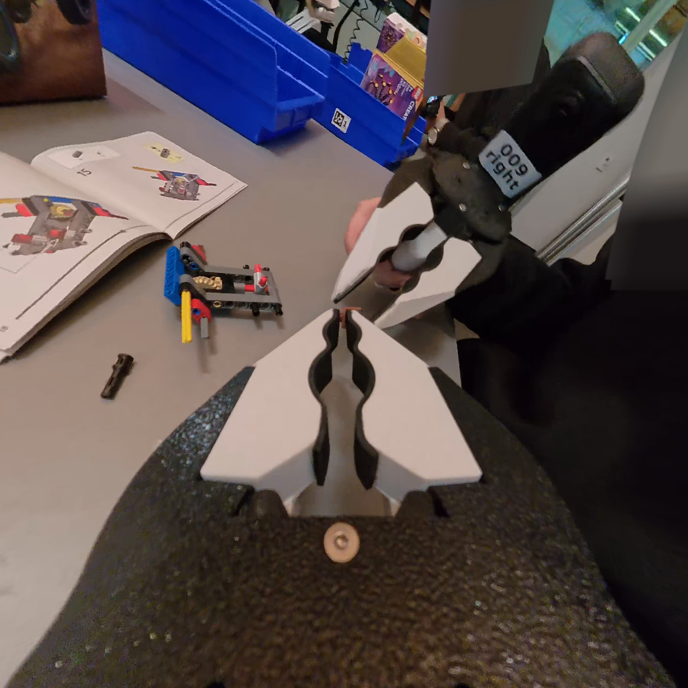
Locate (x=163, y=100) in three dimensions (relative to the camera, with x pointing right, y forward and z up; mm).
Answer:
(-216, 345, 290)

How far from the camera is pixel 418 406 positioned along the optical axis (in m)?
0.082

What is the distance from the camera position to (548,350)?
28.0cm

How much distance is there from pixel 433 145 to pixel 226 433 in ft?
3.668

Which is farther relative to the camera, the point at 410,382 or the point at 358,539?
the point at 410,382

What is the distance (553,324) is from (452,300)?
108mm

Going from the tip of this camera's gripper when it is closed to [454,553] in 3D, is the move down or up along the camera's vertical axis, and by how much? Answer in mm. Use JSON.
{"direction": "down", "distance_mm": 50}

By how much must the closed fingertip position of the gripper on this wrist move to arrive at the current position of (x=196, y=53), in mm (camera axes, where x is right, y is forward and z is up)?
(-170, 180, 320)

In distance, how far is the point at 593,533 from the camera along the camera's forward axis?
16.5cm

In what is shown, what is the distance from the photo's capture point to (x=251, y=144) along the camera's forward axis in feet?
1.254

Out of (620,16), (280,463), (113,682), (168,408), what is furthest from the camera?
(620,16)

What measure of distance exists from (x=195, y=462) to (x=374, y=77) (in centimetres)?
82.7

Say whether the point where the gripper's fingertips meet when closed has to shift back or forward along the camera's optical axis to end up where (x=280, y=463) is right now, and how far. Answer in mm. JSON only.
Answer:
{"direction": "back", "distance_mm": 86}

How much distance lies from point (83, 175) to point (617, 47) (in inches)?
13.03

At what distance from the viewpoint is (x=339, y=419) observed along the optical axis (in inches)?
7.74

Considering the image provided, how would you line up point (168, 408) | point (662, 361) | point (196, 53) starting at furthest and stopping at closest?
point (196, 53) > point (662, 361) > point (168, 408)

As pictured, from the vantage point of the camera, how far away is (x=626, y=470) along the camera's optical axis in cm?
17.0

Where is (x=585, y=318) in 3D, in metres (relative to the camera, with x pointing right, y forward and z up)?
(0.223, 0.266, 0.023)

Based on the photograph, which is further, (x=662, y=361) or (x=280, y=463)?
(x=662, y=361)

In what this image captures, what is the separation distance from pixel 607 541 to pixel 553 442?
2.54 inches

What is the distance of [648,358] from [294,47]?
618mm

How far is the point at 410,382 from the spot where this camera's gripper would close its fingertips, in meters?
0.070

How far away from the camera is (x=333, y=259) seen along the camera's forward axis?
12.12 inches

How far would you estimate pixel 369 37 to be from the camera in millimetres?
3389

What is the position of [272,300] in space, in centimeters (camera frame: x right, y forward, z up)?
(-5.1, 20.7, 3.1)

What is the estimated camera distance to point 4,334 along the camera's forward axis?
13.3 centimetres

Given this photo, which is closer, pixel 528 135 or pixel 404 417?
pixel 404 417
